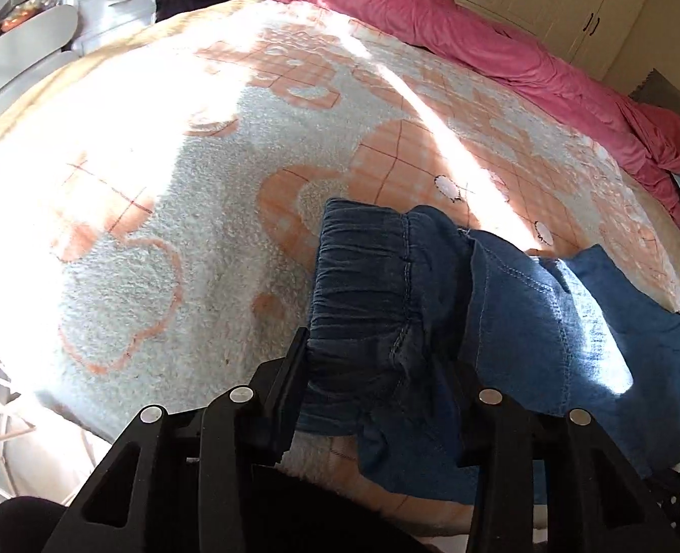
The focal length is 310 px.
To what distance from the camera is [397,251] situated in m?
0.13

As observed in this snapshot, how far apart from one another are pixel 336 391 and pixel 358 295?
0.04 m

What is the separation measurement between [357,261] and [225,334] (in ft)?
0.26

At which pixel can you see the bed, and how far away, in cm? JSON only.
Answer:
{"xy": [163, 223], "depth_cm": 17.0}

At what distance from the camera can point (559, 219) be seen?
0.29 metres

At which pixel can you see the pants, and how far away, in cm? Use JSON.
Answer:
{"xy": [516, 324], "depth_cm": 16.1}

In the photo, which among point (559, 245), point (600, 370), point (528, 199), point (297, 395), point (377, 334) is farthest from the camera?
point (528, 199)

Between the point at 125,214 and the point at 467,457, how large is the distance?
21.8cm

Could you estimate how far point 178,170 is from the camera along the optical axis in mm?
195

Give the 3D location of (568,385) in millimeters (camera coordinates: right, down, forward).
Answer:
(149, 75, 156)

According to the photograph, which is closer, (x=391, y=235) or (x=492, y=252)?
(x=391, y=235)

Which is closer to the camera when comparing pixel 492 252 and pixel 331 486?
pixel 331 486

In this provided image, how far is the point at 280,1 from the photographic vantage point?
2.076 ft

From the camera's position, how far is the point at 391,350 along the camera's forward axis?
0.367ft

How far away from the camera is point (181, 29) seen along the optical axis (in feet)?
1.25

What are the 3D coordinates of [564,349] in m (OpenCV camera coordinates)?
(0.151, 0.052, 0.167)

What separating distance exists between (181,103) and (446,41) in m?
0.69

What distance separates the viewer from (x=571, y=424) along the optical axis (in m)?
0.06

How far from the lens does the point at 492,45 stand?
0.58m
